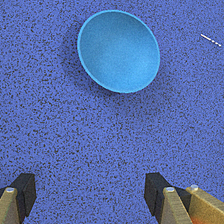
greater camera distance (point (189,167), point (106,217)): point (189,167)
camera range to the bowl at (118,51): 29.0 cm
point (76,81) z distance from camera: 27.0 cm
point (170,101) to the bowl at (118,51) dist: 10.2 cm
